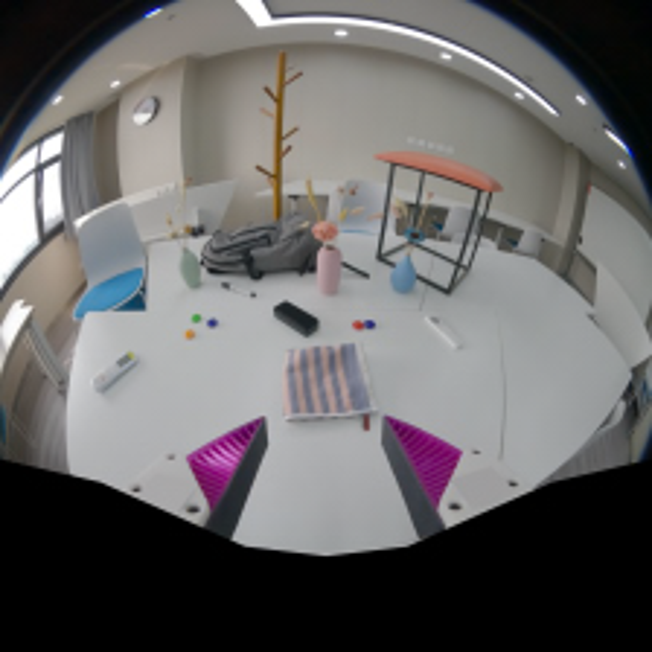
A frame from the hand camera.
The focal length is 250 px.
Question: Is distance camera to the point at (225, 190) smaller than 30 in? Return JSON.
Answer: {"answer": false}

Question: How far does the point at (342, 458) sit from the point at (446, 312)? (in inches) Return JSON.
Answer: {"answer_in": 23.4}

Question: Is the point at (446, 312) in excess of 21 in from the lens? Return JSON.
Answer: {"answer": true}

Question: Distance from the point at (502, 161) to the point at (225, 190)? (in inches) Return JSON.
Answer: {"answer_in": 128.6}

Question: Checking: how far is the point at (423, 298) from my camera right now? (in inches) Return JSON.
Answer: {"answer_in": 33.1}

Question: Estimate how far the point at (344, 443) lies from the point at (423, 298) in the physical scene. (in inches) Return JSON.
Answer: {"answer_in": 23.4}

Question: How far from the camera would you say the point at (502, 161) is? (in inches) Return JSON.
Answer: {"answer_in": 83.6}

